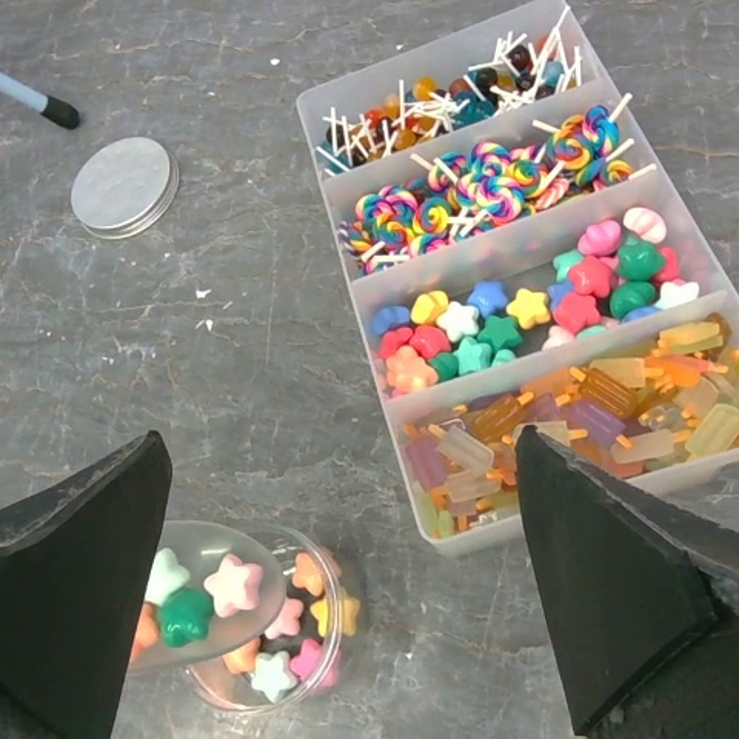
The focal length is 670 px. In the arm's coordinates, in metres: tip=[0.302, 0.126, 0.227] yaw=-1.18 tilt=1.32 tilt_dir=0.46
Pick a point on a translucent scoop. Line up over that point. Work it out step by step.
Translucent scoop: at (199, 539)
Spot straight below the gripper: (448, 573)
Gap right in the picture ≈ -0.093 m
Gap up in the picture ≈ 0.004 m
Picture right, in the arm's axes = (cos(yaw), sin(yaw)) = (cos(-1.18), sin(-1.18)) = (0.381, -0.925)
Picture up, in the arm's axes = (-sin(yaw), cos(yaw)) = (0.925, 0.381)
Move = gap right × picture right + gap up × picture up = -0.093 × (0.381, -0.925) + 0.004 × (0.925, 0.381) = (-0.032, 0.088) m
New position = tip + move = (0.302, 0.126) + (-0.032, 0.088) = (0.270, 0.214) m
Distance to move = √((-0.032)² + 0.088²) = 0.094 m
Already lined up (within 0.02 m)? 0.094 ≥ 0.02, so no
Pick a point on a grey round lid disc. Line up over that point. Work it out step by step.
Grey round lid disc: at (127, 177)
Spot straight below the gripper: (448, 573)
Gap right in the picture ≈ -0.219 m
Gap up in the picture ≈ 0.286 m
Picture right, in the arm's axes = (cos(yaw), sin(yaw)) = (cos(-1.18), sin(-1.18)) = (0.381, -0.925)
Picture up, in the arm's axes = (-sin(yaw), cos(yaw)) = (0.925, 0.381)
Move = gap right × picture right + gap up × picture up = -0.219 × (0.381, -0.925) + 0.286 × (0.925, 0.381) = (0.181, 0.312) m
New position = tip + move = (0.302, 0.126) + (0.181, 0.312) = (0.483, 0.438) m
Distance to move = √(0.181² + 0.312²) = 0.361 m
Already lined up (within 0.02 m)? 0.361 ≥ 0.02, so no
